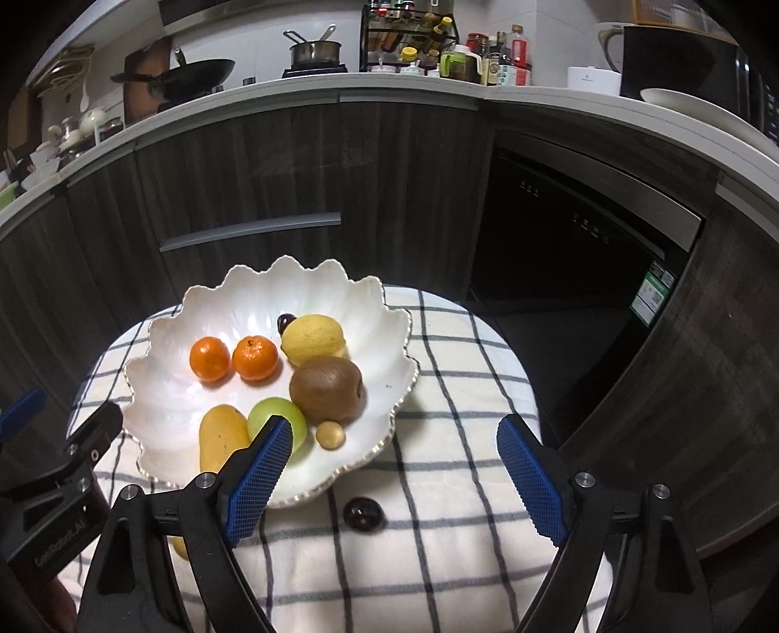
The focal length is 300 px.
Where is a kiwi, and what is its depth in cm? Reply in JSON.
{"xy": [325, 387], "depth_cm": 22.8}
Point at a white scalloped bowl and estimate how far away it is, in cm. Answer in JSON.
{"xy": [163, 416], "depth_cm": 21.9}
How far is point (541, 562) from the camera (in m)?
0.167
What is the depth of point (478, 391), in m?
0.295
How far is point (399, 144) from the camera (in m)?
0.657
